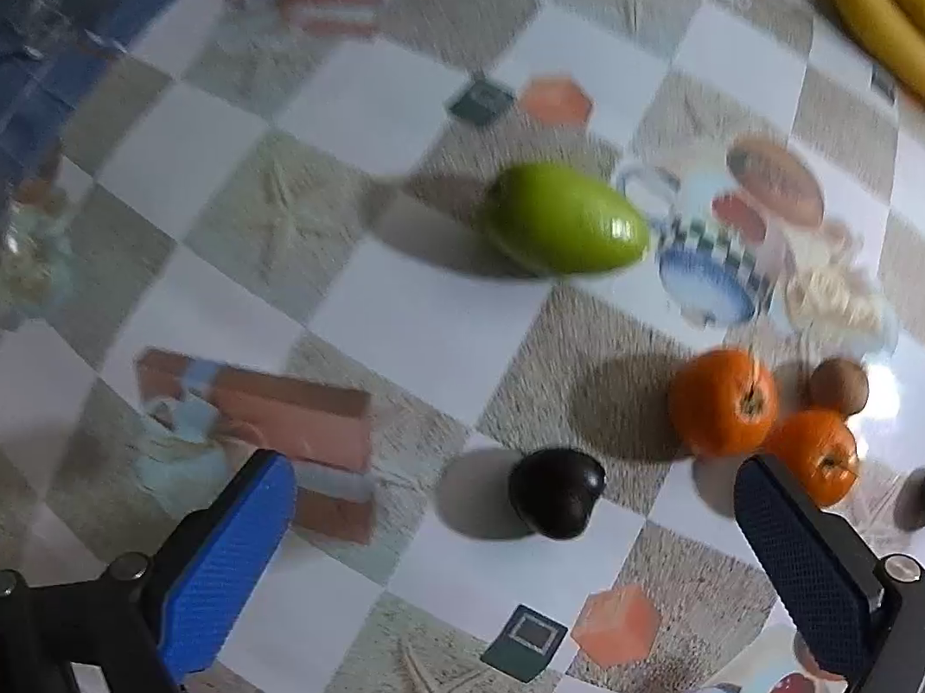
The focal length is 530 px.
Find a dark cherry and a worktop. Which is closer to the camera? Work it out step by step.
Dark cherry: at (556, 493), depth ≈ 14.7 cm
Worktop: at (415, 313), depth ≈ 18.0 cm
Comparison: 14.7 < 18.0
Closer to the camera: dark cherry
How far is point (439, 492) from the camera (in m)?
0.16
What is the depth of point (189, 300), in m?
0.17
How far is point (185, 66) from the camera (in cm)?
20.2
